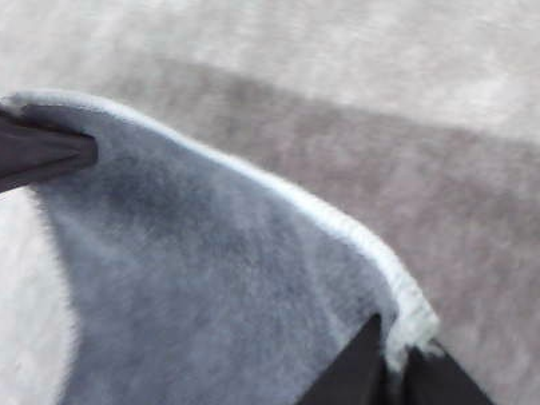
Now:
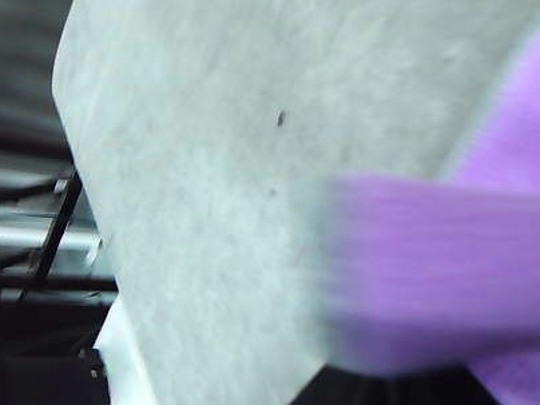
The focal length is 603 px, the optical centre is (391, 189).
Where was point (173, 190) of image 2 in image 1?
out of view
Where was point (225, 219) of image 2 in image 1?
out of view
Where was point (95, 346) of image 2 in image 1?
out of view
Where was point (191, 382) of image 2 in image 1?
out of view
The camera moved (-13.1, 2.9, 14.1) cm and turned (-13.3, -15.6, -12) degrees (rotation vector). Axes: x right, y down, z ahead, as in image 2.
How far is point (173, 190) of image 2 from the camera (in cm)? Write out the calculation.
In image 1: out of view, so can't triangulate
Estimated depth ~ 38.9 cm
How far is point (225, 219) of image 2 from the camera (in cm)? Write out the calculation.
In image 1: out of view, so can't triangulate
Estimated depth ~ 33.3 cm
